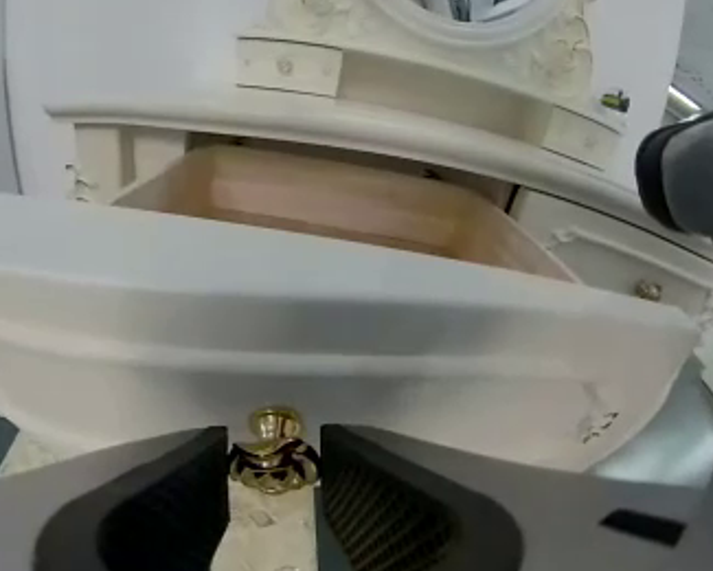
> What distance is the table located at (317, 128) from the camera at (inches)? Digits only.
10
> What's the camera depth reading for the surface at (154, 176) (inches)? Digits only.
8
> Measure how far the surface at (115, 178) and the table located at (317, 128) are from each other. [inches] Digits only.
9
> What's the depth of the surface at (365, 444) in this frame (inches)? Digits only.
3
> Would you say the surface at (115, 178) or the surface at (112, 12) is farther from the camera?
surface at (112, 12)
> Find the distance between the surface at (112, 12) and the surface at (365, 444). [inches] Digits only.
34
